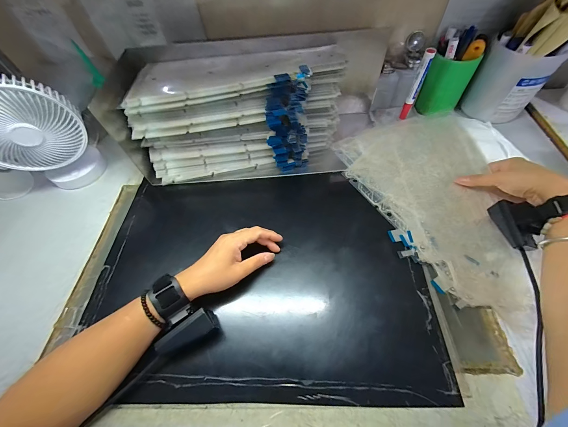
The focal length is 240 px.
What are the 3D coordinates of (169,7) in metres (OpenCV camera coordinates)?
(-0.216, -0.388, 0.460)

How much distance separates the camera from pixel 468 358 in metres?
0.30

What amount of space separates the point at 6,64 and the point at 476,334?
994mm

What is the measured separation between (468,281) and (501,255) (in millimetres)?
74

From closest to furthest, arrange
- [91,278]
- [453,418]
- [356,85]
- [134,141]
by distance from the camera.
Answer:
[453,418] < [91,278] < [134,141] < [356,85]

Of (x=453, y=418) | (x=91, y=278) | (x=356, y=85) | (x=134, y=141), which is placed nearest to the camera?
(x=453, y=418)

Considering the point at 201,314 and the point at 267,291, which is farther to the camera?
the point at 267,291

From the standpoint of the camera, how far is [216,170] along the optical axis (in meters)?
0.48

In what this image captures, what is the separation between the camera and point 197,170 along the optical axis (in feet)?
1.58

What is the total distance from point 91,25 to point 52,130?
10.14 inches

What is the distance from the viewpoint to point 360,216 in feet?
1.36

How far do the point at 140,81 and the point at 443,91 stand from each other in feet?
1.93

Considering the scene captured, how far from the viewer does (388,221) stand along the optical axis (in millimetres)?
407

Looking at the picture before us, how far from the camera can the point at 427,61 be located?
42.3 cm

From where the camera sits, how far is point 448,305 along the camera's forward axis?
1.092 feet

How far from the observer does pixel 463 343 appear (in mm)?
310

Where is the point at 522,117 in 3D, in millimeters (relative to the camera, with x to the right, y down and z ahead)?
(511, -207, 522)

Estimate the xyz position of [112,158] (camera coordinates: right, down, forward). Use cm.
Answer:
(-36.3, -11.6, 51.5)

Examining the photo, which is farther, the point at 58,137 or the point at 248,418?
the point at 58,137

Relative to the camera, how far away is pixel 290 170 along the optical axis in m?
0.49

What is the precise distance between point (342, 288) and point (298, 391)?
13.7 cm

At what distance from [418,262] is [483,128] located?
0.34 m

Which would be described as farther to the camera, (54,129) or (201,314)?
(54,129)
